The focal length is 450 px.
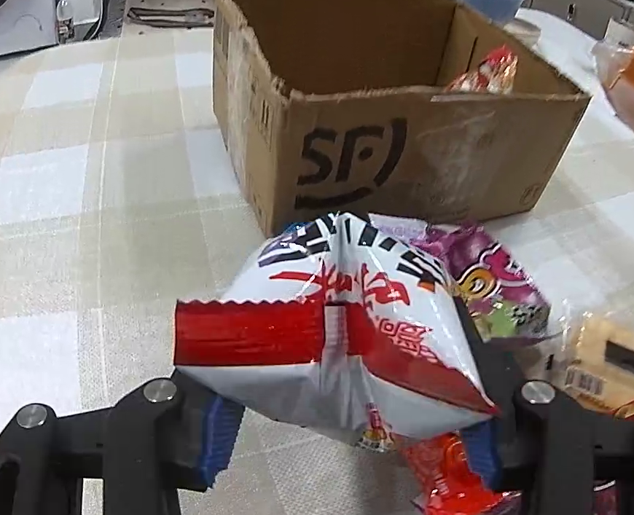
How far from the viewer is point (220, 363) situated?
83 mm

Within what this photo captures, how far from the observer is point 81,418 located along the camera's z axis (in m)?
0.079

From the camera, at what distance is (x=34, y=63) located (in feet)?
1.619

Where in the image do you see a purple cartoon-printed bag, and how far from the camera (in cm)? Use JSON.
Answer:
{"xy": [498, 287], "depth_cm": 25.8}

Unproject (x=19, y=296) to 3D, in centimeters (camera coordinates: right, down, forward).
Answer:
(-21.0, 3.5, 26.8)

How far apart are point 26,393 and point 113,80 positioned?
389 mm

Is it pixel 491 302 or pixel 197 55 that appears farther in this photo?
pixel 197 55

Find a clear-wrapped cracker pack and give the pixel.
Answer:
[619, 356]

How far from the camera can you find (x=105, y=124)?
41.0cm

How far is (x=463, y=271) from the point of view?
26.5 cm

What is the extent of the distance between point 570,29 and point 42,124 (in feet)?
5.698

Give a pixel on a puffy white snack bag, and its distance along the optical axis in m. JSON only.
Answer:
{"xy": [334, 345], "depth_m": 0.088}

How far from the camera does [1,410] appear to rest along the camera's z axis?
0.697ft

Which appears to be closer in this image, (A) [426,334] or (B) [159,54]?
(A) [426,334]

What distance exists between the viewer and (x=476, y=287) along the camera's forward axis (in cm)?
25.9

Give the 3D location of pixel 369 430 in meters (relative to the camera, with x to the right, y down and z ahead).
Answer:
(0.010, 0.036, 0.087)

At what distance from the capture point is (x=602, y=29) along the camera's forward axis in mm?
1450

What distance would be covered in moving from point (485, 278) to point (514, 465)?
20.9cm

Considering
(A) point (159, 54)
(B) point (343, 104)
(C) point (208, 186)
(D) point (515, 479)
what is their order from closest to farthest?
1. (D) point (515, 479)
2. (B) point (343, 104)
3. (C) point (208, 186)
4. (A) point (159, 54)

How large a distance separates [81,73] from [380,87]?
37.4cm
